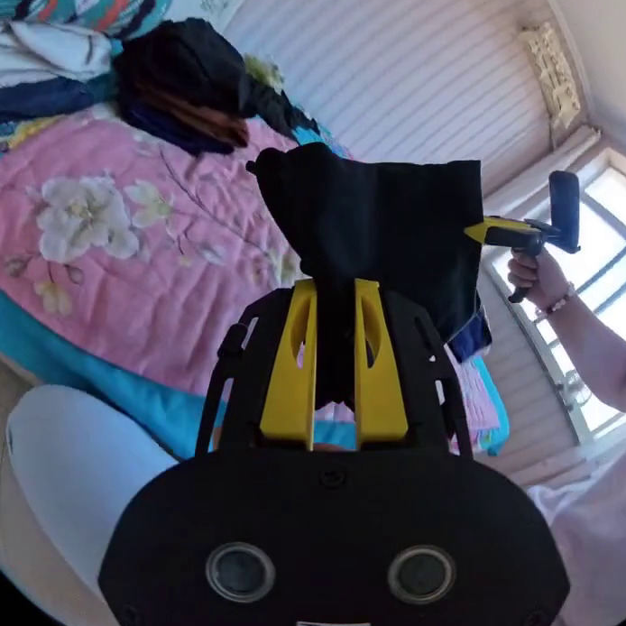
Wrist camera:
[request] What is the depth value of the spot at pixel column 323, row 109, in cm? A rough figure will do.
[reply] about 153 centimetres
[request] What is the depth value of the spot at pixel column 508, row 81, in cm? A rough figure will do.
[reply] about 109 centimetres
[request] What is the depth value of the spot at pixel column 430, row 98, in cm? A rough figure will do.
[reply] about 137 centimetres
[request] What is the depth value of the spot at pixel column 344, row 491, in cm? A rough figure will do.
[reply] about 5 centimetres
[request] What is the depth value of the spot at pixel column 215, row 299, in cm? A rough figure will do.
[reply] about 29 centimetres
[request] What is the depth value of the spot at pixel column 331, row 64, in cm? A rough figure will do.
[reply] about 125 centimetres
